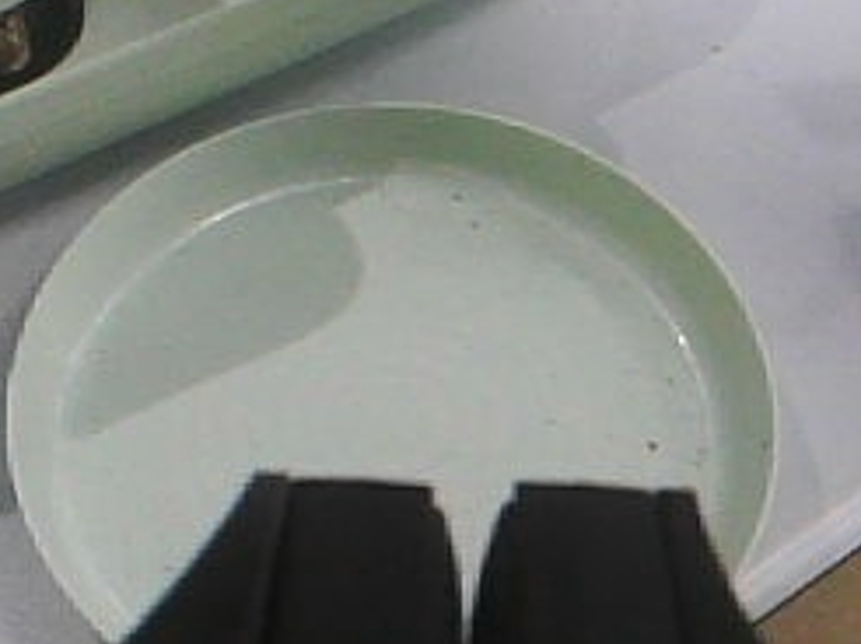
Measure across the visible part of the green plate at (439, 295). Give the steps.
Real span ≈ 18.4 cm
Edges: (7, 400), (743, 309)
Span in the image = √((743 - 7)² + (400 - 309)²) = 742 px
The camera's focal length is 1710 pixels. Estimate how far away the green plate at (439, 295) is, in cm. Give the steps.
Depth = focal length · real span / span in the image = 1710 · 18.4 / 742 = 42.4 cm
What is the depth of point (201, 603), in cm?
9.5
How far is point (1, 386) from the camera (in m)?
0.43
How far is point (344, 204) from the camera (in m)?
0.47
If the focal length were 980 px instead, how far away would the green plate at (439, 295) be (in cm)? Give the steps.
Depth = focal length · real span / span in the image = 980 · 18.4 / 742 = 24.3 cm
